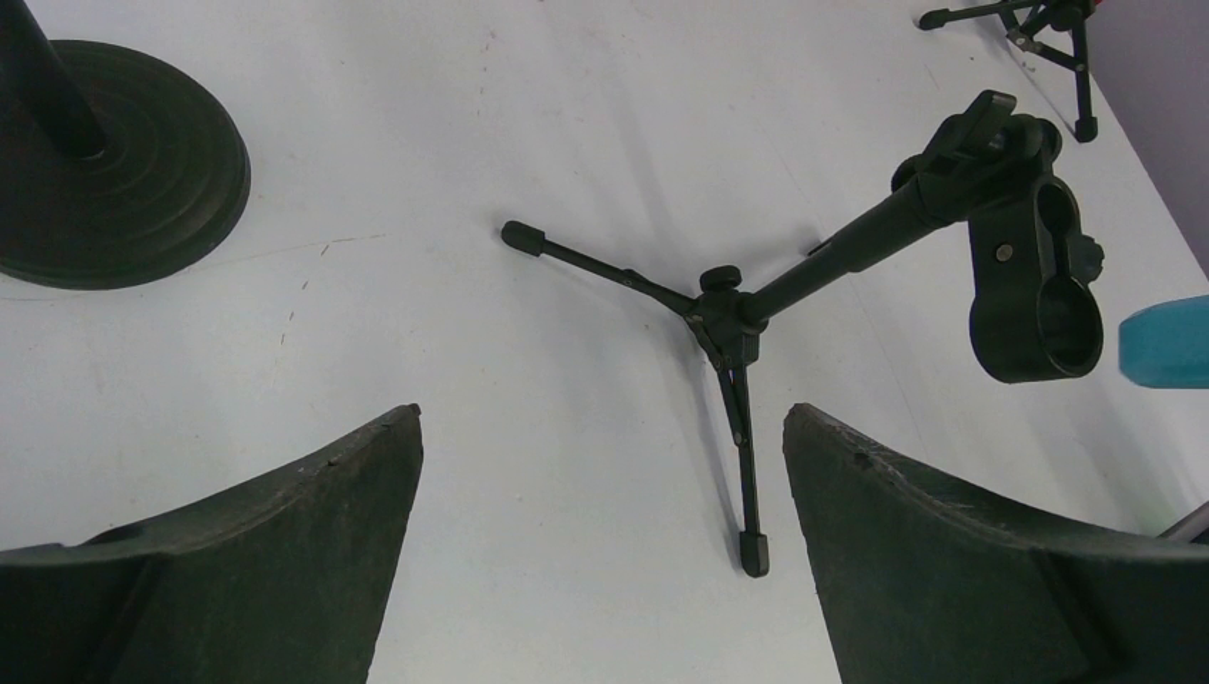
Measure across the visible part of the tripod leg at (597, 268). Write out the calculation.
Actual span: about 10.4 cm
Opposite edges: (502, 229), (691, 308)
Span in pixels = sqrt((691 - 502)^2 + (308 - 229)^2) = 205 px
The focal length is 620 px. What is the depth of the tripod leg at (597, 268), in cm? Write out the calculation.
Distance = focal length * actual span / span in pixels = 620 * 10.4 / 205 = 31.5 cm
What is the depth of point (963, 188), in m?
0.184
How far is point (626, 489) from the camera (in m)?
0.298
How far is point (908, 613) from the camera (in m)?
0.088
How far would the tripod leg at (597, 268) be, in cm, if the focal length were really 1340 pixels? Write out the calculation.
Distance = focal length * actual span / span in pixels = 1340 * 10.4 / 205 = 68.0 cm
